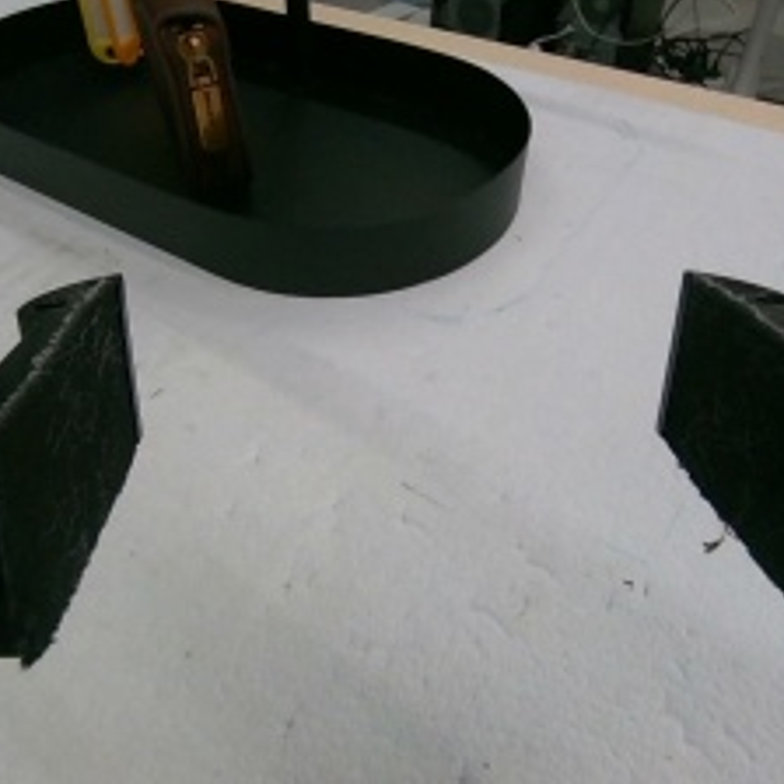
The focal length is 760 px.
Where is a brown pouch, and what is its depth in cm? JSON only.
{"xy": [187, 47], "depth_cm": 25.5}
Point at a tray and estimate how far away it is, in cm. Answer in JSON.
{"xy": [386, 127], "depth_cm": 35.7}
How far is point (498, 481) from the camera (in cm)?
20.8
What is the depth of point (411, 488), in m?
0.207
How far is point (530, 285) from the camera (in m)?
0.270
